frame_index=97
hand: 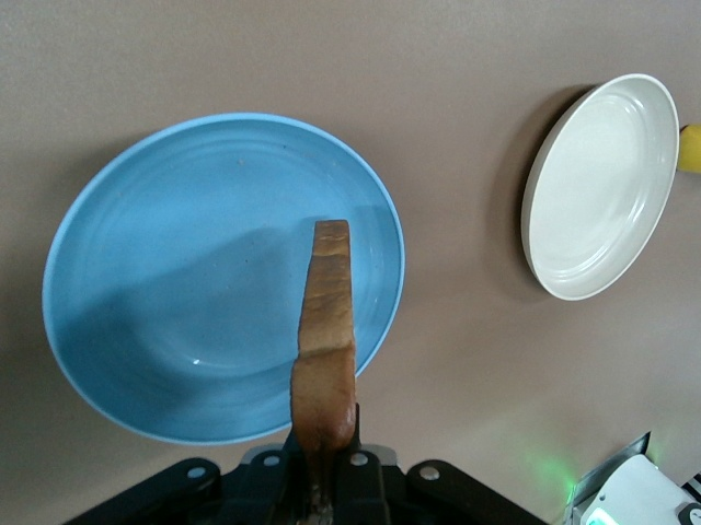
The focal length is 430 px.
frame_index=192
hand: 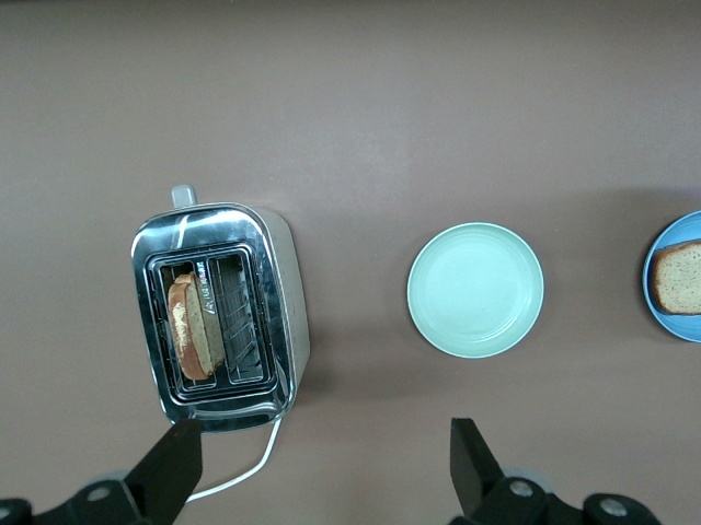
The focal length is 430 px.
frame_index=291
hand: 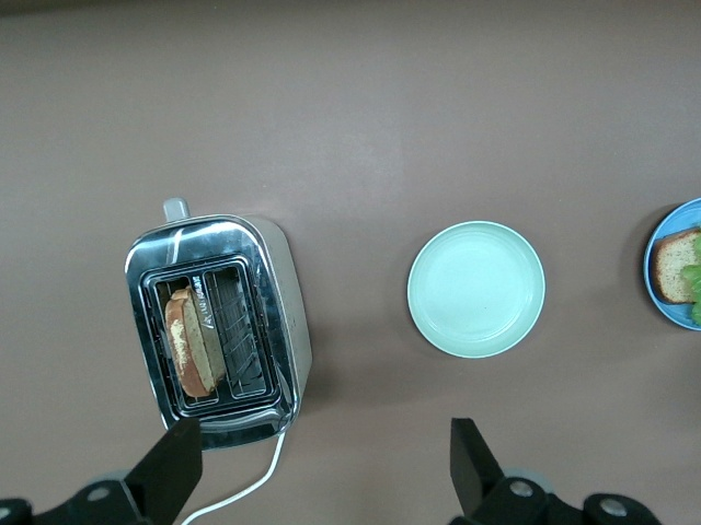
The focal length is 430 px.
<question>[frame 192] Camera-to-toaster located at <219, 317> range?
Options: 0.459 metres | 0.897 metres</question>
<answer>0.459 metres</answer>
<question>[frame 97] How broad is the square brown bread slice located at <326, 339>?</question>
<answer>0.018 metres</answer>
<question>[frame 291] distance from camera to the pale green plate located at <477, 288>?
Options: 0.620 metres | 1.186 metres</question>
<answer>0.620 metres</answer>
